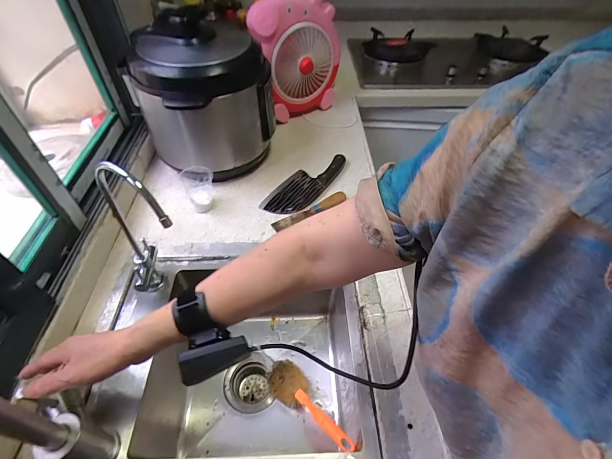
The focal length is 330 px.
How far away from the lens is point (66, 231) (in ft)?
1.843

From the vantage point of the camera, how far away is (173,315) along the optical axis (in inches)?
13.42

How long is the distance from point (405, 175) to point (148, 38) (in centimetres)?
65.6

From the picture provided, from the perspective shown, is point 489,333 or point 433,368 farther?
point 433,368

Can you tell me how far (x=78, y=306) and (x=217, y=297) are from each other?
34.0 cm

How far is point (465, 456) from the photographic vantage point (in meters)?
0.296

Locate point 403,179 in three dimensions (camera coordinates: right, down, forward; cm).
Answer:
(7.8, -4.0, 26.3)

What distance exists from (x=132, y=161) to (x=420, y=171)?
0.692 m

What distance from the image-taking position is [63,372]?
0.336 m

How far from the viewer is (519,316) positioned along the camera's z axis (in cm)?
22.3

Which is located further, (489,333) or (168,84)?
(168,84)

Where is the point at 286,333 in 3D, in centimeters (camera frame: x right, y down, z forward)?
(-4.3, 22.6, 71.9)

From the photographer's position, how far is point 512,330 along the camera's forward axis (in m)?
0.229

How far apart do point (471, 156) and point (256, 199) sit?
0.586 m

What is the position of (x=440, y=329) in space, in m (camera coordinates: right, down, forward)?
(0.105, 0.078, 0.258)

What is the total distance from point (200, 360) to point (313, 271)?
0.480 feet

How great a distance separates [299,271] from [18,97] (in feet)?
3.253

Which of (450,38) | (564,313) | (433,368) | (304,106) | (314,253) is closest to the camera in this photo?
(564,313)

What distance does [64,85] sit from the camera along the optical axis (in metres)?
0.812

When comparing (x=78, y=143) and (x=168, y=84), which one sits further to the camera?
(x=78, y=143)

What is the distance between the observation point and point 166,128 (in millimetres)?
669

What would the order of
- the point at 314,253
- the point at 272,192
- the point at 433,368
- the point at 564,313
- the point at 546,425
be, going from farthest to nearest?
the point at 272,192
the point at 314,253
the point at 433,368
the point at 546,425
the point at 564,313

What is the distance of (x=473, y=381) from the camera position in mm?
259
